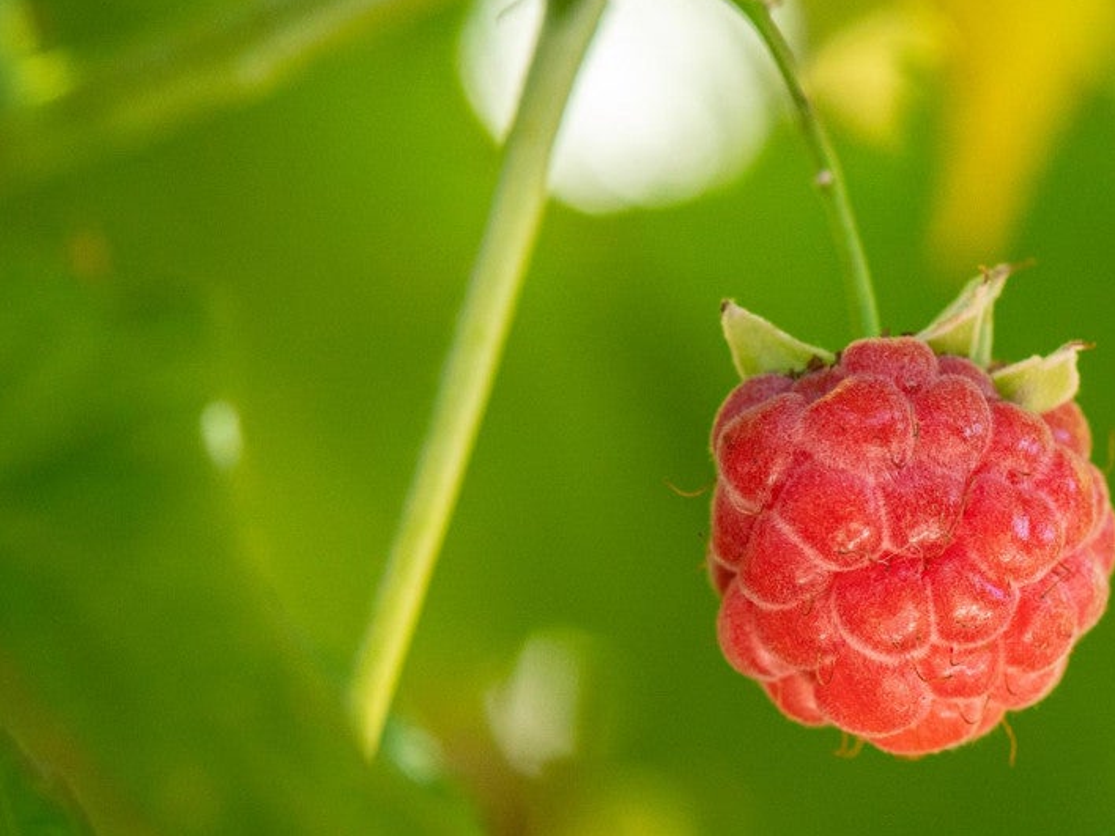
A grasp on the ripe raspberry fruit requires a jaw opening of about eighteen millimetres.
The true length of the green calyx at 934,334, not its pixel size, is seventeen millimetres.
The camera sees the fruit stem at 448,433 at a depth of one hundred sixty millimetres.
